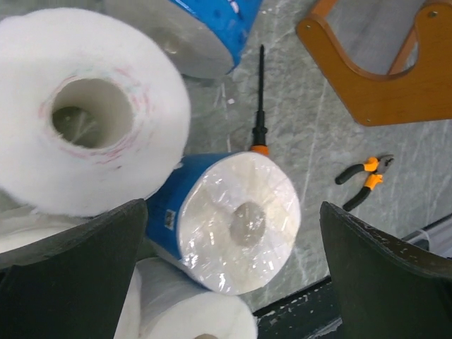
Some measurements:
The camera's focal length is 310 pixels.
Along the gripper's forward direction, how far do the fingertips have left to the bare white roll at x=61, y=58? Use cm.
~5.8 centimeters

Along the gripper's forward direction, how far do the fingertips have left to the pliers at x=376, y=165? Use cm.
~23.4 centimeters

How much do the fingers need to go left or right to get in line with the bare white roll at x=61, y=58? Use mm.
left 87 millimeters

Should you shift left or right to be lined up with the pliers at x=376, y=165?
right

